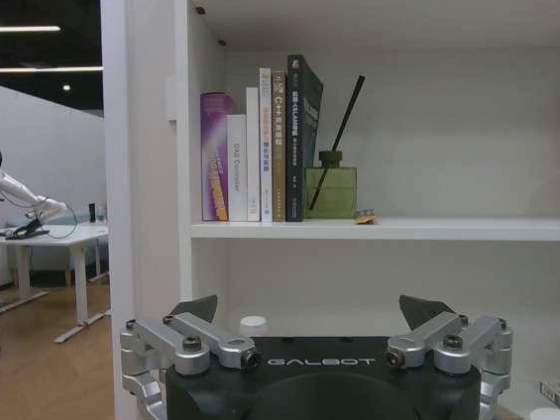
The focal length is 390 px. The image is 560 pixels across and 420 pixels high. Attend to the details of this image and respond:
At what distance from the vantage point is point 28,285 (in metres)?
3.716

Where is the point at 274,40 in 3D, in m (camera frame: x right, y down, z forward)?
(-0.011, -0.313, 0.720)

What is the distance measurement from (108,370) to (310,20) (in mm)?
2401

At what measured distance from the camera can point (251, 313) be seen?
2.709 ft

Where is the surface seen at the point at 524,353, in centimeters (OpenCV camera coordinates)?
(50.1, 29.4, 77.9)

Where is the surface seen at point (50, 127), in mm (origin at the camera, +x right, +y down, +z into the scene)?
(-2698, -971, 4624)

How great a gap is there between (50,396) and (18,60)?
5.477m

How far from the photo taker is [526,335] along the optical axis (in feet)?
2.545

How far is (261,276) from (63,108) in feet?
15.976

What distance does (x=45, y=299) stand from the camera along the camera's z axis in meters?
3.781

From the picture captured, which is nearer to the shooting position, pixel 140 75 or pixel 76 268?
pixel 140 75

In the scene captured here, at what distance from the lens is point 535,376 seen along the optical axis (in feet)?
2.552

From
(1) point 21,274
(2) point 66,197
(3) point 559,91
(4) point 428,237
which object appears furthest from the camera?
(2) point 66,197

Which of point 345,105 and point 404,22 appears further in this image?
point 345,105

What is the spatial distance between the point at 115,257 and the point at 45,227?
2.847 metres

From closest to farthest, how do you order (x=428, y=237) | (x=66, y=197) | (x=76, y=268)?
(x=428, y=237) → (x=76, y=268) → (x=66, y=197)

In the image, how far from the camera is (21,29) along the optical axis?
19.399 ft

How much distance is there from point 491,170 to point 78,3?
5.936 metres

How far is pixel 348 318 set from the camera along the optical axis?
2.654 feet

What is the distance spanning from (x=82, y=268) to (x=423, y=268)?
2898 millimetres

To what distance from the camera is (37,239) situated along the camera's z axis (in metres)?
2.924

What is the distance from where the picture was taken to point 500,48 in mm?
737

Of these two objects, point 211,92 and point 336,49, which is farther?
point 336,49
